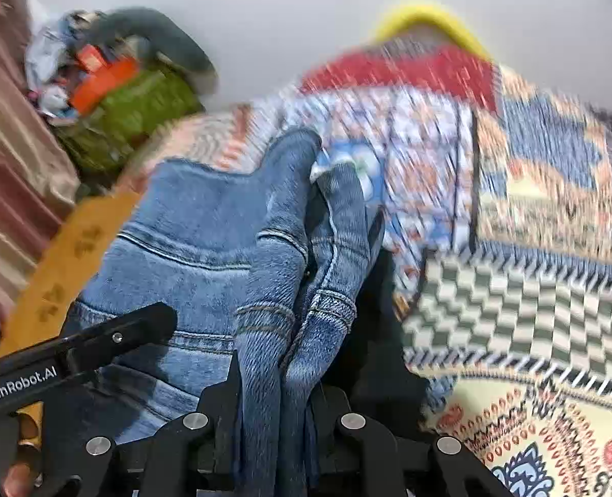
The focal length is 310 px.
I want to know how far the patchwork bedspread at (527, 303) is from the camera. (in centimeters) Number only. 18.0
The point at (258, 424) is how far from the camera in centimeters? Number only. 7.6
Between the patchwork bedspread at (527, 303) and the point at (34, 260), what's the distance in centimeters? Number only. 160.3
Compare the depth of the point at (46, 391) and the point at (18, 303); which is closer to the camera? point at (46, 391)
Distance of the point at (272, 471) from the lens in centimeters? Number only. 7.0
